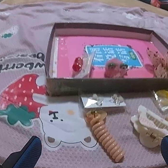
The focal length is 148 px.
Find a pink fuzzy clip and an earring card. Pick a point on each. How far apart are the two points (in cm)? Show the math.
Pink fuzzy clip: pixel (114, 67), depth ≈ 26.0 cm
Earring card: pixel (102, 100), depth ≈ 22.1 cm
Offset in the image plane ≈ 6.3 cm
Depth offset = 26.0 - 22.1 = 3.9 cm
Distance = √(offset in the image plane² + depth offset²) = √(6.3² + 3.9²) = 7.4 cm
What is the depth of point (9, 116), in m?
0.178
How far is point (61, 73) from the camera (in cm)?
26.9
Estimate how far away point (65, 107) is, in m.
0.215
